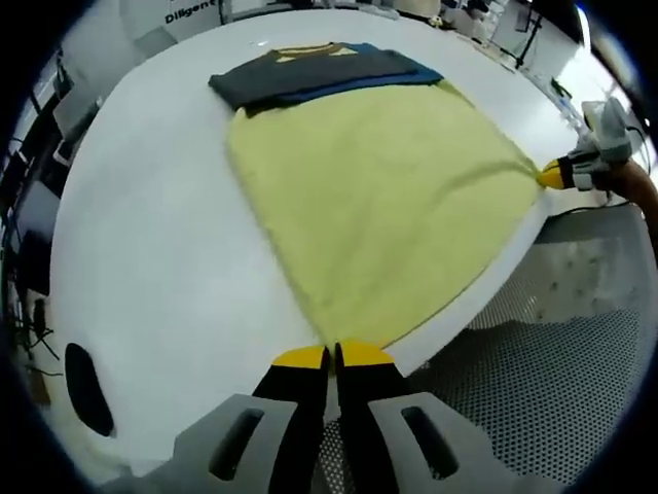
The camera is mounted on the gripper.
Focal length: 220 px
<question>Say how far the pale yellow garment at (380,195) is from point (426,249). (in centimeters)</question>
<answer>That's roughly 5.4 cm.</answer>
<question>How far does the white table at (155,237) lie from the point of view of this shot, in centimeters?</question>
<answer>The white table at (155,237) sits about 13.8 cm away.</answer>
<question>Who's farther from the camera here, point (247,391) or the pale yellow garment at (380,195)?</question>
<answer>My answer is the pale yellow garment at (380,195).</answer>
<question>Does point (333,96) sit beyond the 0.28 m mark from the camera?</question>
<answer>no</answer>
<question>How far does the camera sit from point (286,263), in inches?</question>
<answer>I'd say 5.5 in.</answer>
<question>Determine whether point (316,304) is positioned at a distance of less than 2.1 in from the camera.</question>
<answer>no</answer>
